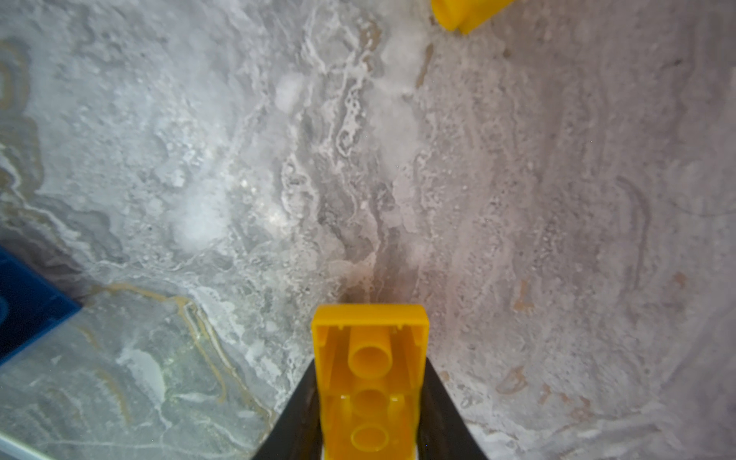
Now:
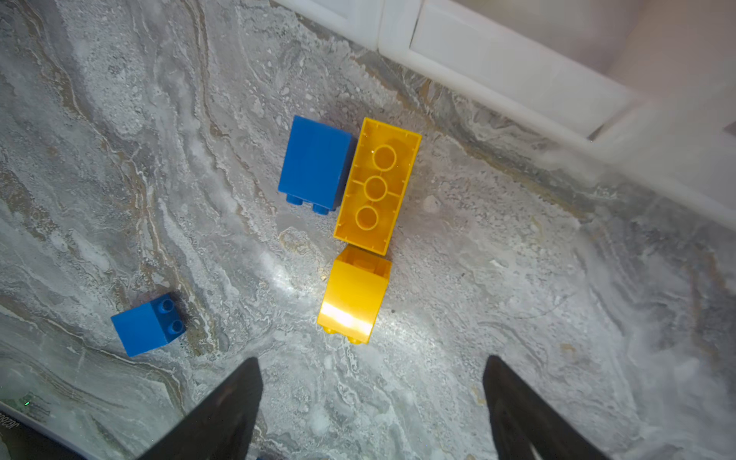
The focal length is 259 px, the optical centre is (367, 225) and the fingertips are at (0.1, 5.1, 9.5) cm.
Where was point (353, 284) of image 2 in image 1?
out of view
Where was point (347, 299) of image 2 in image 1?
out of view
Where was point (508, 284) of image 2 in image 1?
[714, 134]
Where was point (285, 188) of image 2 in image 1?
out of view
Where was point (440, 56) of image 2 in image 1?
out of view
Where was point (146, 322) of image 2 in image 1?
out of view
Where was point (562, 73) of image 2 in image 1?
out of view
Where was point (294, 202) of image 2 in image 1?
out of view
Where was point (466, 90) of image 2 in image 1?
out of view
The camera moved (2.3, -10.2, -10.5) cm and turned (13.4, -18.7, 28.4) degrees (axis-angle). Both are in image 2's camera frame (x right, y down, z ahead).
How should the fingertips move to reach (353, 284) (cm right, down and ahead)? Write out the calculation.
In image 1: out of view, so can't triangulate
Depth by eye: about 14.3 cm
Right of the camera: about -0.8 cm
Down from the camera: about 3.0 cm
Offset = (right, down, depth) - fingertips = (-0.8, 3.0, 14.3) - (0.1, 5.1, 9.5) = (-0.9, -2.1, 4.8) cm
Between the fingers? no
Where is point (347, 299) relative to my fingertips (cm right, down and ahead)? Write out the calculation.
In image 1: out of view, so can't triangulate
Depth by eye: about 14.5 cm
Right of the camera: about -1.1 cm
Down from the camera: about 3.8 cm
Offset = (right, down, depth) - fingertips = (-1.1, 3.8, 14.5) - (0.1, 5.1, 9.5) = (-1.2, -1.3, 5.0) cm
Between the fingers? no
